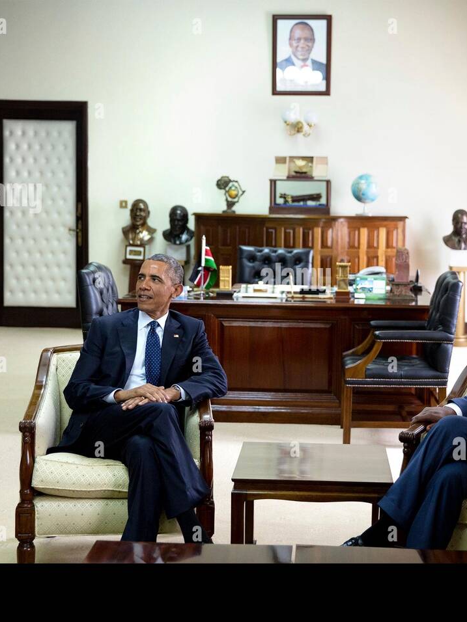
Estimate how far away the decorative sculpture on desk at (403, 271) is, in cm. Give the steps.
Edges: (397, 247), (403, 302)
Physical span ~ 40.9 cm
Span in pixels = sqrt((403 - 397)**2 + (302 - 247)**2) = 55 px
Focal length ~ 900 px
Depth = focal length * physical span / span in pixels = 900 * 40.9 / 55 = 669.3 cm
